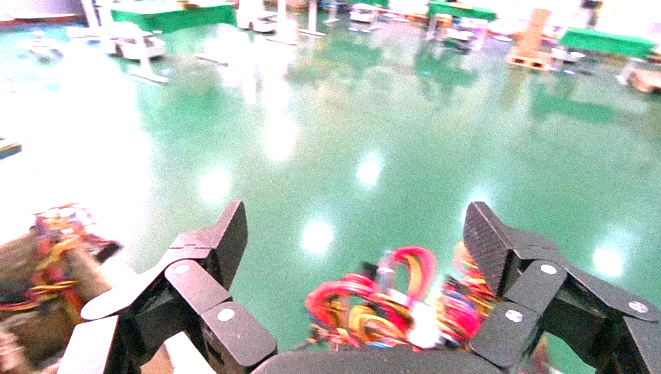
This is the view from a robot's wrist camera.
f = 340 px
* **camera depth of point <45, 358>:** 17in
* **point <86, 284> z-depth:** 17in
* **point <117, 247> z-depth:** 21in
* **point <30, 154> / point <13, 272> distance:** 55in
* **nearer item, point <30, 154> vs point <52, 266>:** Point <52, 266>
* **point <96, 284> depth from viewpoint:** 17in
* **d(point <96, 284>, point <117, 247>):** 5in
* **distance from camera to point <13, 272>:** 18in
